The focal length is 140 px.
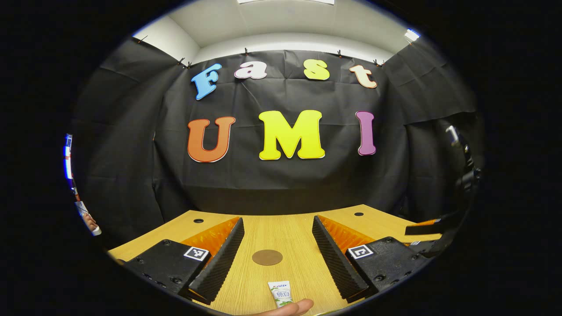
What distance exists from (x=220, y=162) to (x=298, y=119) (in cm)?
47.3

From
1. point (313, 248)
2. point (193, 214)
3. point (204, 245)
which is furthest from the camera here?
point (193, 214)

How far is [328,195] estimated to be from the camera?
698 mm

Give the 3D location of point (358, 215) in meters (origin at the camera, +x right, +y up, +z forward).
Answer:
(0.390, -0.301, 0.567)

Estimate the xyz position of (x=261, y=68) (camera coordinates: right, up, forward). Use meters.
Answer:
(-0.112, 0.676, 0.704)

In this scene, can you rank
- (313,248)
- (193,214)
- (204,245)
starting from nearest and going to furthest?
(204,245)
(313,248)
(193,214)

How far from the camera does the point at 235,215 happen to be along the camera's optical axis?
2.125ft

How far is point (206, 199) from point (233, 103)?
610 millimetres

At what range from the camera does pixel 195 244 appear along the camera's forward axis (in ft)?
0.263

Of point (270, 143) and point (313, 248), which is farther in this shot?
point (270, 143)

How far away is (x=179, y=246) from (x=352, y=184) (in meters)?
0.817

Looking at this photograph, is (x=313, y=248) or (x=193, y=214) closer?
(x=313, y=248)

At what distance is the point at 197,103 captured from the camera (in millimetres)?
672

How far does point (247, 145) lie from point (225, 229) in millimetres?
599

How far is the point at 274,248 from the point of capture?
1.220 ft

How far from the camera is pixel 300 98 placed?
2.313ft

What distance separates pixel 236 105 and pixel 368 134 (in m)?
0.774

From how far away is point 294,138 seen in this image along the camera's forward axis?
0.690 meters

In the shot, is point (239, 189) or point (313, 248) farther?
point (239, 189)

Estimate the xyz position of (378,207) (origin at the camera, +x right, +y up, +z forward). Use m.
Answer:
(0.629, -0.330, 0.683)

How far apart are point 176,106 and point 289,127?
700 mm

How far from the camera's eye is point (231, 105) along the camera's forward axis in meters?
0.690

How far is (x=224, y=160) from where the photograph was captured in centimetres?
66.6
